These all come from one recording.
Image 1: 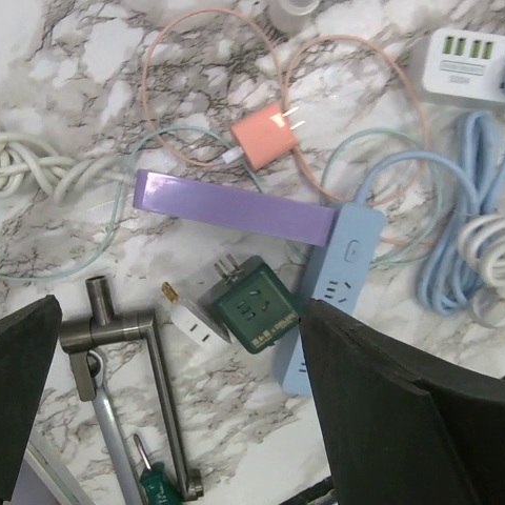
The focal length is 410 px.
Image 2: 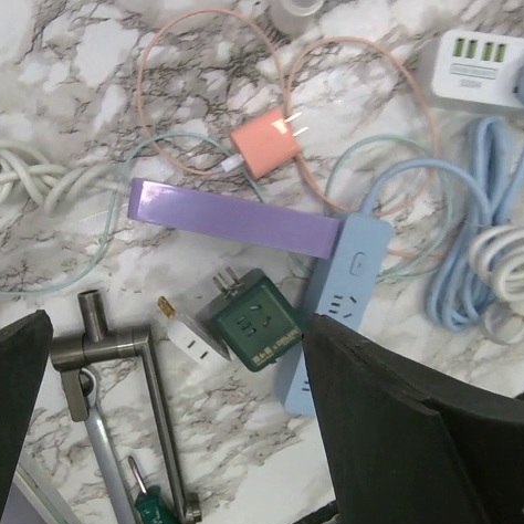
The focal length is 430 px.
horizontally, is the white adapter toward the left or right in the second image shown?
right
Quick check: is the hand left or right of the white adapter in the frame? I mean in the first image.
left
